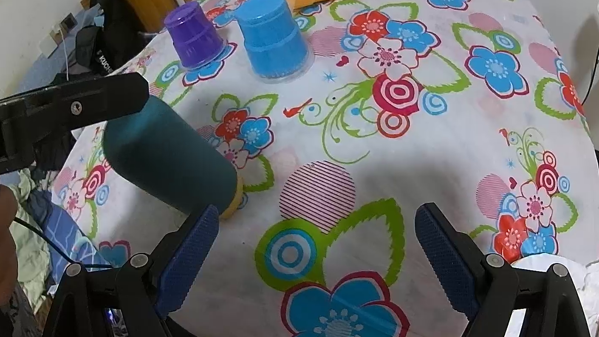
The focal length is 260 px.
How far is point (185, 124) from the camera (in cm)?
15.1
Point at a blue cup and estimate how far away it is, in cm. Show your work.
Location: (276, 46)
Edges: (244, 46), (298, 26)
Size in the image = sqrt((298 - 244)^2 + (46 - 26)^2) = 58 px
True size ≈ 5.8 cm
Depth = focal length * true size / size in the image = 260 * 5.8 / 58 = 26.0 cm
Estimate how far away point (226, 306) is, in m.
0.155
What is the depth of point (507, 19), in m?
0.283
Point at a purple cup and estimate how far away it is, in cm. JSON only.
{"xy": [196, 39], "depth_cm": 29.4}
